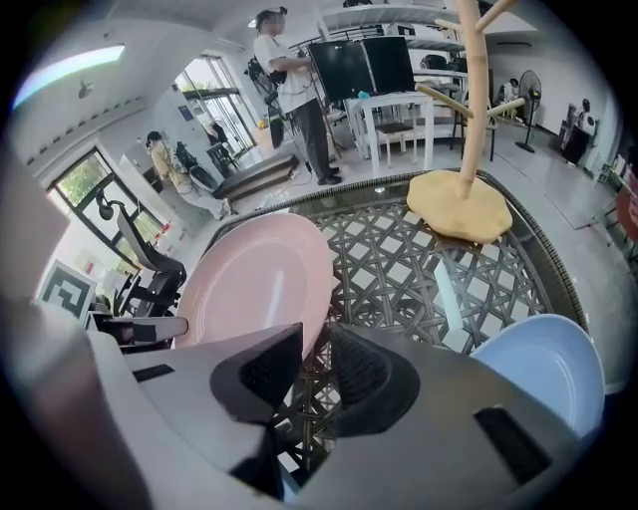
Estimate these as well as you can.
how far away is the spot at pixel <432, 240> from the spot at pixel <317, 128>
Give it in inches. Approximately 57.2 in.
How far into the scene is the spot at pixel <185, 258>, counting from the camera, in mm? Approximately 1840 mm.
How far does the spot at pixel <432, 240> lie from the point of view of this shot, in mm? Approximately 162 mm.
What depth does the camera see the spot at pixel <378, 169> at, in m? Approximately 1.190 m.
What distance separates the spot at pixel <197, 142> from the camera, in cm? Approximately 225.3 cm.
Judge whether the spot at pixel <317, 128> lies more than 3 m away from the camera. No.
